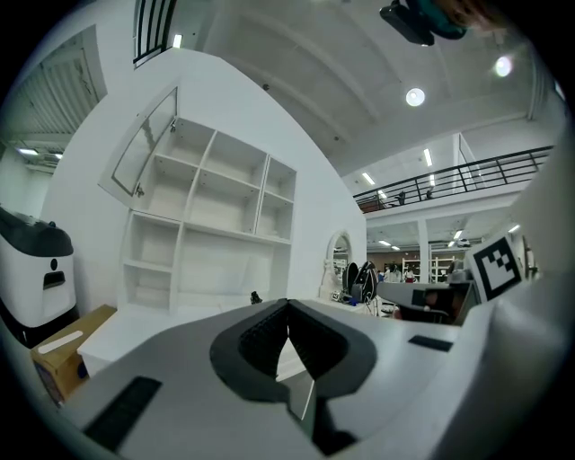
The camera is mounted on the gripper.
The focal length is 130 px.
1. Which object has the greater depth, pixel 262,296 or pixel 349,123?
pixel 349,123
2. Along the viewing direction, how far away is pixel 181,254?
~30.1 inches
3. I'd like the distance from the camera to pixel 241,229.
~41.9 inches
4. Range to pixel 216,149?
~36.7 inches
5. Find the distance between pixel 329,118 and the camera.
~161.1 inches
